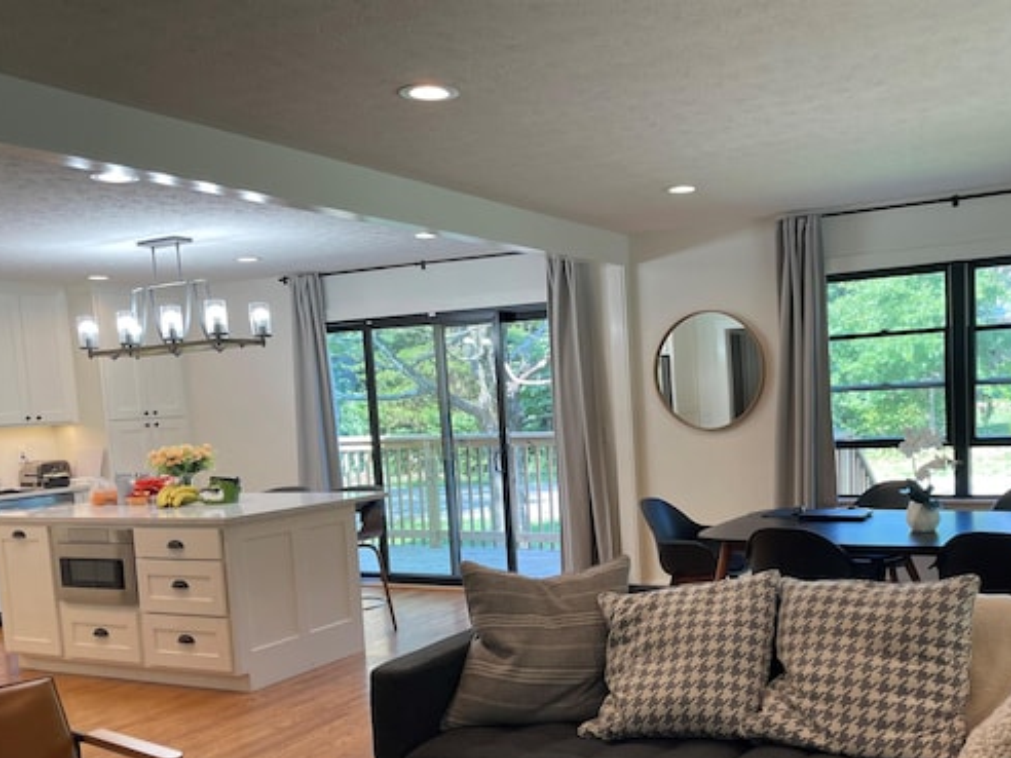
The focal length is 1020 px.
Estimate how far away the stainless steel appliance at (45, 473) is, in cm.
731.4
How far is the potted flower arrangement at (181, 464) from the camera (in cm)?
573.4
